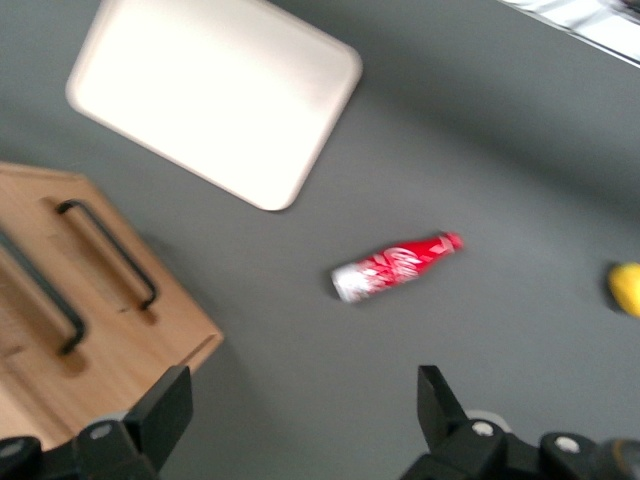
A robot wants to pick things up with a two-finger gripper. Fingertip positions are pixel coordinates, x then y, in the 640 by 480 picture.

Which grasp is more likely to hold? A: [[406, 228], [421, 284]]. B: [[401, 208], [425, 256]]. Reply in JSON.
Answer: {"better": "A", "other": "finger_hits_object"}

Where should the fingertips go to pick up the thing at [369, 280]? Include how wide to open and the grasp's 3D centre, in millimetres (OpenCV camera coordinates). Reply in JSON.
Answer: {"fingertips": [[388, 240], [406, 283]], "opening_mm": 72, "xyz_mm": [110, 32, 583]}

